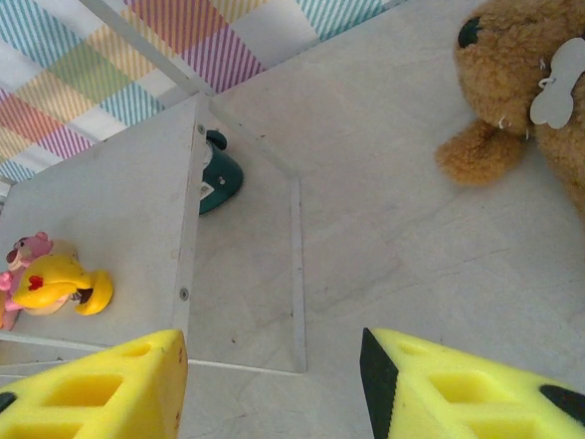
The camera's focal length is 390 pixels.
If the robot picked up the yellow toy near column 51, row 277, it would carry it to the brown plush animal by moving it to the right in the frame.
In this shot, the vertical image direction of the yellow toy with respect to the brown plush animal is down.
